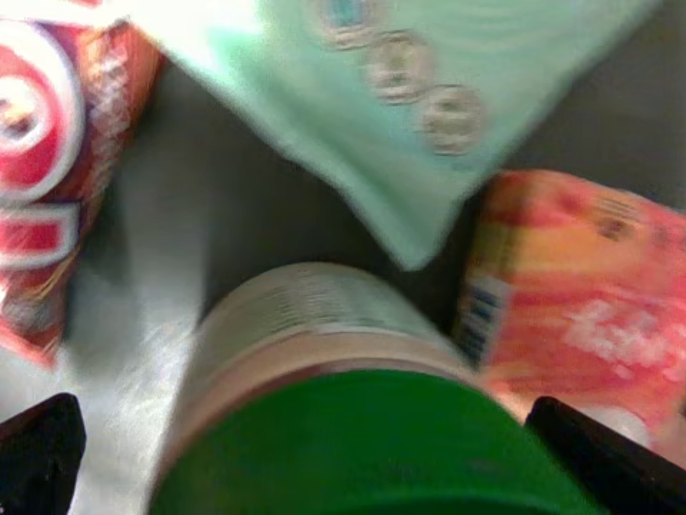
(1) Could you work out how far sideways the hand has to go to line up with the mint-green soft pack at (398, 90)? A rough figure will do.
Solution: Right 2 cm.
(2) How far is the red snack bar at (16, 95) displaced sideways from the gripper fingers? A rough figure will do.
Solution: Left 5 cm.
(3) What direction, left or right, puts the gripper in line with the pink-orange tissue pack at (600, 273)?
Solution: Right.
(4) Would moving the gripper 1 cm in its pointing direction leave it still before the red snack bar at (16, 95)?
Solution: Yep.
